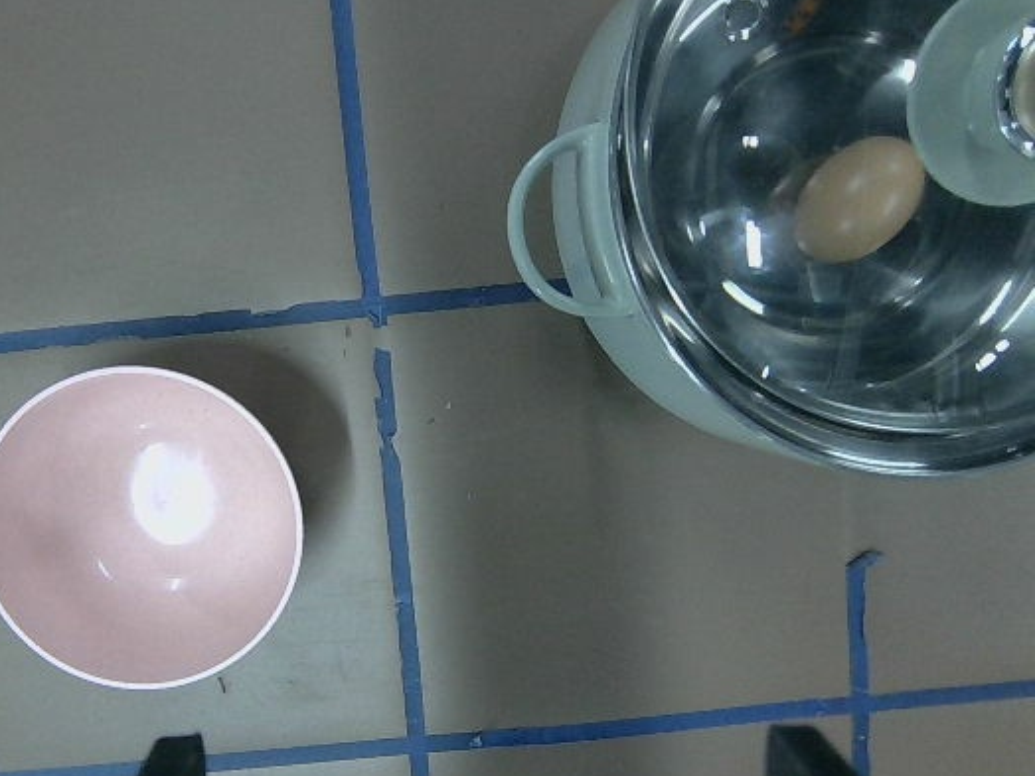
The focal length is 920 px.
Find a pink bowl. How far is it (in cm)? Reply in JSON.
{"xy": [137, 512], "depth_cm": 46.9}
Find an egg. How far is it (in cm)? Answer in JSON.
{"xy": [862, 196], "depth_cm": 38.2}
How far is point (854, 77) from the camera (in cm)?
40.6
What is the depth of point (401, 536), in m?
0.480
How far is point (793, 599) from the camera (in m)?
0.483
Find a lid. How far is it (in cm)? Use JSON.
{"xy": [834, 257], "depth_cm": 40.6}
